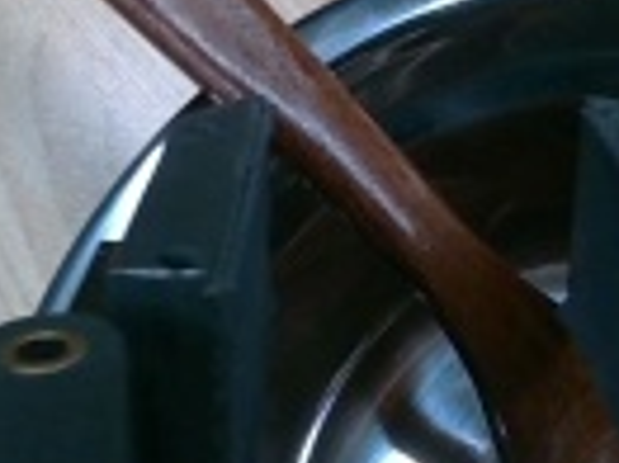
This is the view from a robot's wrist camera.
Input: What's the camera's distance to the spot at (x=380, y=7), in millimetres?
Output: Approximately 109 millimetres.
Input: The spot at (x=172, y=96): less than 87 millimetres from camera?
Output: No.
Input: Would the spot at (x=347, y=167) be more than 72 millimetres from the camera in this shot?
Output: Yes.
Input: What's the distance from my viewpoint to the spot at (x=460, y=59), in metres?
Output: Approximately 0.121 metres.
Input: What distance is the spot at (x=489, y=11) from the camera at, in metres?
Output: Approximately 0.117 metres.
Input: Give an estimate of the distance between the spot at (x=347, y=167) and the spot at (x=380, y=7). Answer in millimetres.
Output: Approximately 22 millimetres.
